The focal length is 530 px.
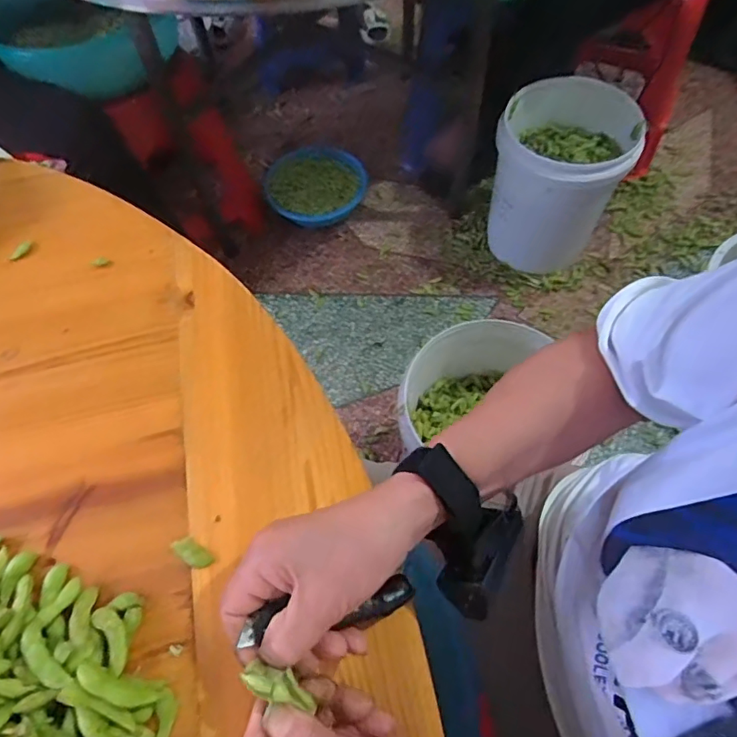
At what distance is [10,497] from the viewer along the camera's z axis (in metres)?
0.38

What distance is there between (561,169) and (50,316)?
3.517 feet

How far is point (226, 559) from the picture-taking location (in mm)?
356

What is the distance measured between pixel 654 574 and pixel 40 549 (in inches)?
15.51

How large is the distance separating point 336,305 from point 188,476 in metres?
1.03

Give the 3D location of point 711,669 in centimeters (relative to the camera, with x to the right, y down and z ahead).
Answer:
(18.0, 15.8, 27.6)

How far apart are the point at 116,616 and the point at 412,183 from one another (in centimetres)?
147.9

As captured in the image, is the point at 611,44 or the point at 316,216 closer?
the point at 316,216

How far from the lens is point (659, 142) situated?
1.84 metres

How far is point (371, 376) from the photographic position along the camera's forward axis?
4.191 ft

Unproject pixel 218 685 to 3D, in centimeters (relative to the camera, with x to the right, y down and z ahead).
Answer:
(-9.2, 19.5, 32.3)

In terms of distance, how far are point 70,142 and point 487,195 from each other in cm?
107.4

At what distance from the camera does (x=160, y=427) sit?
0.40 meters

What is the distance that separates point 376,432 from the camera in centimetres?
120.2

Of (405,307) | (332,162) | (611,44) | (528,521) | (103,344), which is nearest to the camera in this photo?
(103,344)

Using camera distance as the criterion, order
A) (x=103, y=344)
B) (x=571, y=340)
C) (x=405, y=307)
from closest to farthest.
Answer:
(x=571, y=340) → (x=103, y=344) → (x=405, y=307)

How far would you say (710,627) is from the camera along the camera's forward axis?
10.85 inches

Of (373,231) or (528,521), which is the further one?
(373,231)

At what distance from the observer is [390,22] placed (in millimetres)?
1858

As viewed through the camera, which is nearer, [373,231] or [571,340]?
[571,340]

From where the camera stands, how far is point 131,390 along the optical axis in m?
0.42

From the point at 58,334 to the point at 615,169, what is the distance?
1159 mm

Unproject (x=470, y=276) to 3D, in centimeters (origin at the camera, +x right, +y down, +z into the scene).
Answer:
(28.1, -25.3, 144.4)
